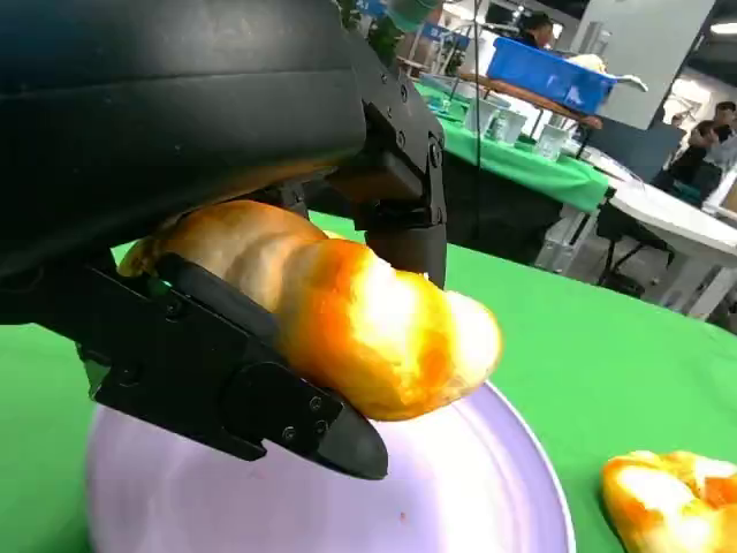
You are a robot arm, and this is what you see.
How far from pixel (693,217) is pixel (667,332), in m? No need to be exact.
Answer: 0.85 m
How far away from the viewer does pixel (693,217) sit, in m? No need to be exact.
Answer: 1.16 m
Range to pixel (564,366), in m? No need to be exact.
Answer: 0.36 m
How much is the distance from pixel (647,194) to pixel (241,73), in m? No need to be exact.
Answer: 1.42 m
